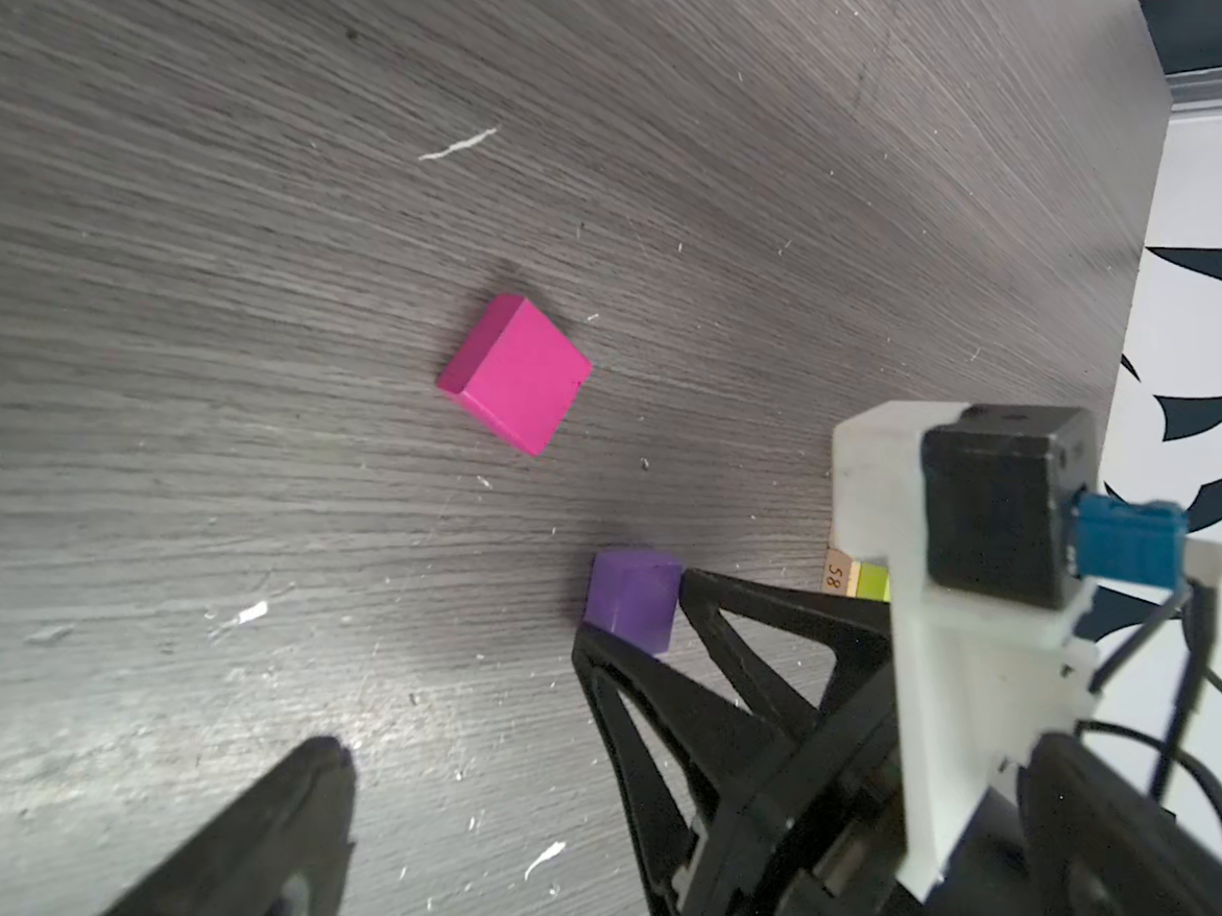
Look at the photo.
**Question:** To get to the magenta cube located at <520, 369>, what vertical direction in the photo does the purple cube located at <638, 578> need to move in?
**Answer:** up

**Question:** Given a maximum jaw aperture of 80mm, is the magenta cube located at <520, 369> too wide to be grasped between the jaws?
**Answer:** nope

